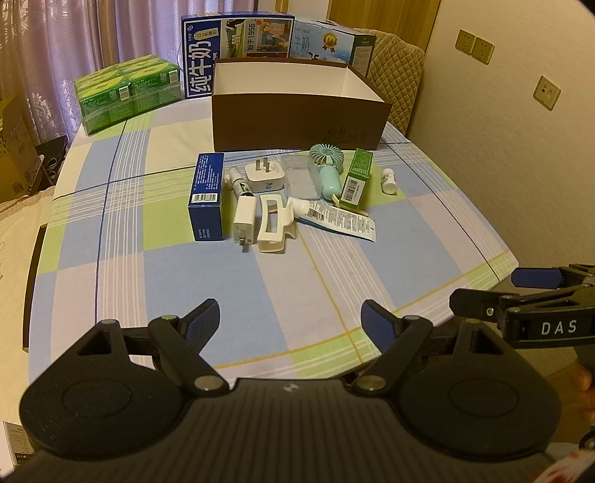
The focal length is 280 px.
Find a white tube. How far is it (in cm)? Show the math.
Location: (327, 217)
Edge pixels: (292, 205), (375, 232)
Size in the image = √((375 − 292)² + (232 − 205)²) = 87 px
True size ≈ 13.1 cm
Depth = focal length × true size ÷ size in the image = 280 × 13.1 ÷ 87 = 42.2 cm
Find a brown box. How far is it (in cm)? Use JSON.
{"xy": [267, 103], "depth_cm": 43.1}
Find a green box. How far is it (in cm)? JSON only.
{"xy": [358, 173], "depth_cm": 37.6}
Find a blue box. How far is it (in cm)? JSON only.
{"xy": [205, 200], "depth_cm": 32.0}
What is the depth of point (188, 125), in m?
0.545
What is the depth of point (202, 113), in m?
0.584
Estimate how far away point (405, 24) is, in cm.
76.6
